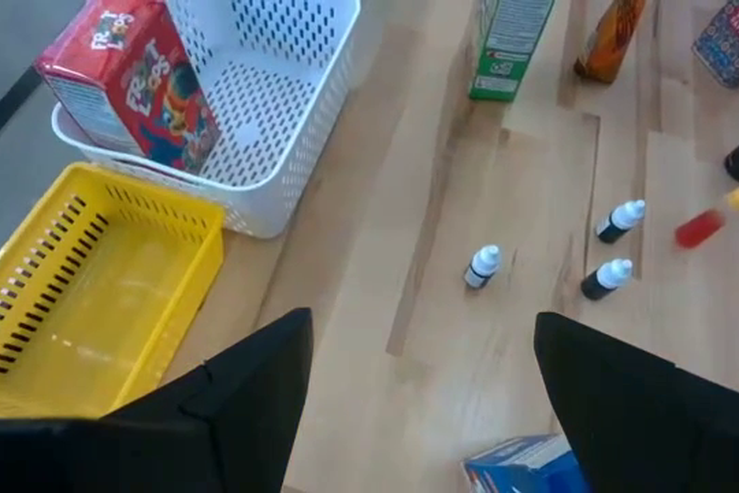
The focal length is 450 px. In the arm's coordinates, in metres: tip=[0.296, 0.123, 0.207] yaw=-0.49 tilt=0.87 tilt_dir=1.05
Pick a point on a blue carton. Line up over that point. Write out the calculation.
Blue carton: at (528, 466)
Spot straight below the gripper: (394, 436)
Offset right in the image ≈ 0.052 m
Offset up in the image ≈ -0.025 m
Image right, in the arm's axes = (cos(yaw), sin(yaw)) = (cos(-0.49), sin(-0.49)) = (0.882, -0.471)
Image up, in the arm's axes = (-sin(yaw), cos(yaw)) = (0.471, 0.882)
Move = offset right × image right + offset up × image up = 0.052 × (0.882, -0.471) + (-0.025) × (0.471, 0.882) = (0.034, -0.047) m
Goal = tip + move = (0.296, 0.123) + (0.034, -0.047) = (0.330, 0.076) m
Distance to move = √(0.034² + (-0.047)²) = 0.058 m
Lined up before the move (within 0.02 m)? 0.058 ≥ 0.02, so no
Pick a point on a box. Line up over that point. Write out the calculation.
Box: at (115, 69)
Spot straight below the gripper: (394, 436)
Offset right in the image ≈ -0.152 m
Offset up in the image ≈ 0.164 m
Image right, in the arm's axes = (cos(yaw), sin(yaw)) = (cos(-0.49), sin(-0.49)) = (0.882, -0.471)
Image up, in the arm's axes = (-sin(yaw), cos(yaw)) = (0.471, 0.882)
Move = offset right × image right + offset up × image up = -0.152 × (0.882, -0.471) + 0.164 × (0.471, 0.882) = (-0.057, 0.216) m
Goal = tip + move = (0.296, 0.123) + (-0.057, 0.216) = (0.239, 0.339) m
Distance to move = √((-0.057)² + 0.216²) = 0.223 m
Lined up before the move (within 0.02 m)? 0.223 ≥ 0.02, so no
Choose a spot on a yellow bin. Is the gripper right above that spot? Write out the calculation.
Yellow bin: at (67, 323)
Spot straight below the gripper: (394, 436)
Offset right in the image ≈ -0.221 m
Offset up in the image ≈ 0.068 m
Image right, in the arm's axes = (cos(yaw), sin(yaw)) = (cos(-0.49), sin(-0.49)) = (0.882, -0.471)
Image up, in the arm's axes = (-sin(yaw), cos(yaw)) = (0.471, 0.882)
Move = offset right × image right + offset up × image up = -0.221 × (0.882, -0.471) + 0.068 × (0.471, 0.882) = (-0.163, 0.164) m
Goal = tip + move = (0.296, 0.123) + (-0.163, 0.164) = (0.133, 0.287) m
Distance to move = √((-0.163)² + 0.164²) = 0.231 m
Lined up (within 0.02 m)? 0.231 ≥ 0.02, so no
